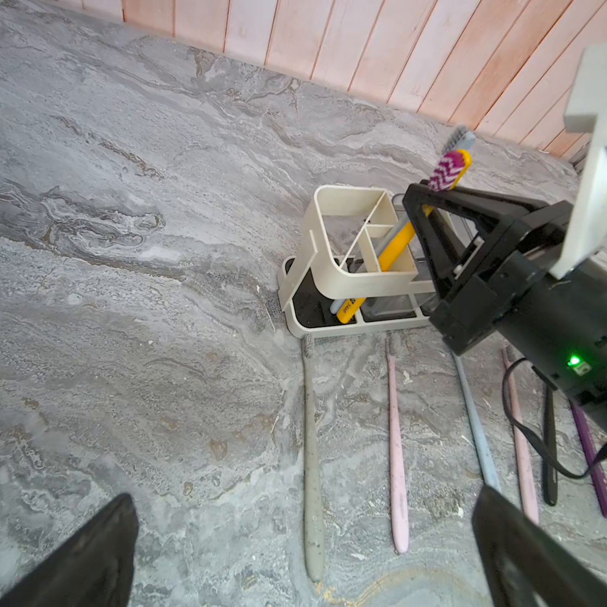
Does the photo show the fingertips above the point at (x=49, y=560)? Yes.
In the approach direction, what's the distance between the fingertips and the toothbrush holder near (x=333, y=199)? Approx. 21 centimeters.
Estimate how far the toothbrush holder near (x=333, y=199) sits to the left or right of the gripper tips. Right 2 centimeters.
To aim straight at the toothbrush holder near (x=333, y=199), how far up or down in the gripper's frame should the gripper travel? Up 4 centimeters.
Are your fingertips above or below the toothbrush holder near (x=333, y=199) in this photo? Below.
